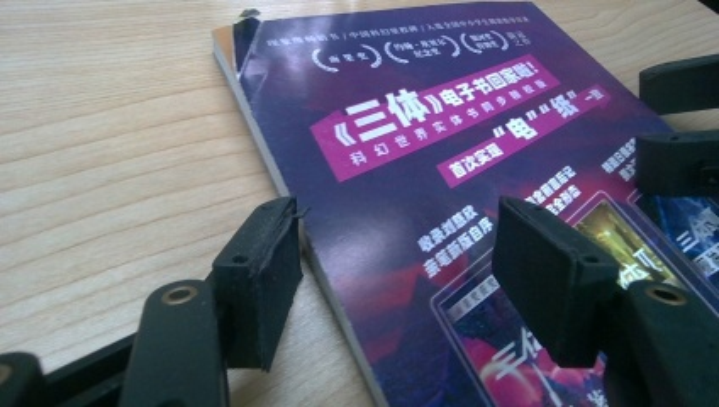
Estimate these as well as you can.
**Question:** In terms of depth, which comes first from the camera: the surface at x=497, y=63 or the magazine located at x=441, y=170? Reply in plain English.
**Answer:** Of the surface at x=497, y=63 and the magazine located at x=441, y=170, the camera is closer to the magazine located at x=441, y=170.

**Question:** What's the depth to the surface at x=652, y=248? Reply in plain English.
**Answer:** Looking through the camera, the surface at x=652, y=248 is about 5.2 inches away.

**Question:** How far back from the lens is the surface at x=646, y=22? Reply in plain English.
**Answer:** The picture puts the surface at x=646, y=22 at a depth of 10.0 inches.

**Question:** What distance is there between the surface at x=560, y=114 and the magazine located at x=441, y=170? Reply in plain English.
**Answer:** The vector from the surface at x=560, y=114 to the magazine located at x=441, y=170 has a length of 2.9 inches.

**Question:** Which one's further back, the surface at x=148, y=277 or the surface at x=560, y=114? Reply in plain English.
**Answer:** Between the surface at x=148, y=277 and the surface at x=560, y=114, the object deeper in the scene is the surface at x=560, y=114.

